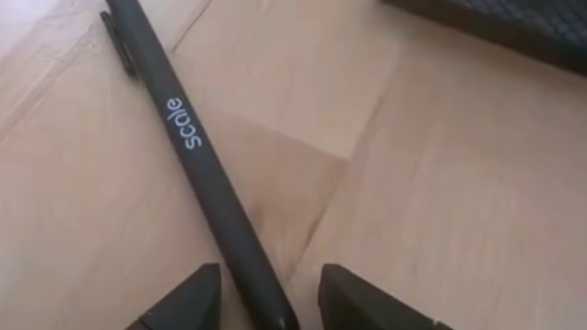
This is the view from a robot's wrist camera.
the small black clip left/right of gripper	left
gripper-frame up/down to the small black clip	up: 6cm
